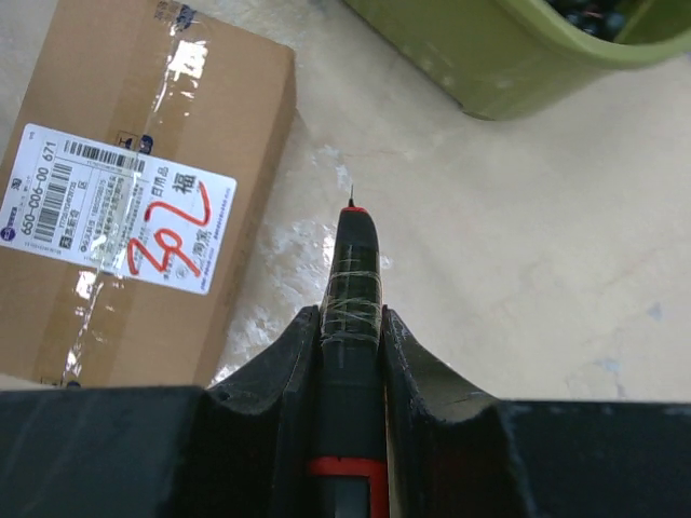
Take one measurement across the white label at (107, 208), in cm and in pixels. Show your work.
Actual size: about 12.9 cm
Endpoints: (9, 183), (221, 239)
Size in pixels = sqrt((221 - 9)^2 + (239 - 183)^2) = 219 px
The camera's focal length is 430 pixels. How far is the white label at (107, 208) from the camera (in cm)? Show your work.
Distance = focal length * actual size / size in pixels = 430 * 12.9 / 219 = 25.3 cm
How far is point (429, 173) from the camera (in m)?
0.38
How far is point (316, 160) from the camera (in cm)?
36.9
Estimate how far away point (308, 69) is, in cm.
36.8
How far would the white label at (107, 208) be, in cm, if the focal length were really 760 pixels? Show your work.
Distance = focal length * actual size / size in pixels = 760 * 12.9 / 219 = 44.8 cm
